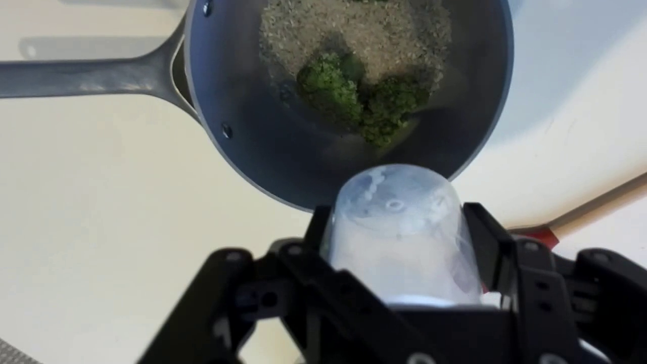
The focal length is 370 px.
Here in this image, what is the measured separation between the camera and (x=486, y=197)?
1.272 feet

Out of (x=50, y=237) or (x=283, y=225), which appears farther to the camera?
(x=50, y=237)

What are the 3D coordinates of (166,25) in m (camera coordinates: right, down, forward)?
(-0.151, -0.148, 0.348)

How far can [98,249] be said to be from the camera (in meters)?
0.499

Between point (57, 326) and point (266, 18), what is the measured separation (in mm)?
588

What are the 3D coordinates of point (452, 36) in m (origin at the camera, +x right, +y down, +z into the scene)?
(0.103, -0.120, 0.305)

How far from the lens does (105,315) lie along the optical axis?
0.557 m

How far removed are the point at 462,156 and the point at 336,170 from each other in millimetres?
116

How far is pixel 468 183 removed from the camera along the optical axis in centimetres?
38.3

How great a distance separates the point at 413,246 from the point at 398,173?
0.126ft

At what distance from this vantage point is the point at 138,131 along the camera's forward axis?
404 mm

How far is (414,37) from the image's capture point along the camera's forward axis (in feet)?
1.015

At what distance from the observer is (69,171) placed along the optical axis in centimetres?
44.4

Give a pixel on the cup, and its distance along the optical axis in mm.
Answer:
(404, 243), 131 mm

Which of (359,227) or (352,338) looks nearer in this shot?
(352,338)

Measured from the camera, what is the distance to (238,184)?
0.420m

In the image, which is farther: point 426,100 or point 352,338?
point 426,100

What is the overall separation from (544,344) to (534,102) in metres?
0.320
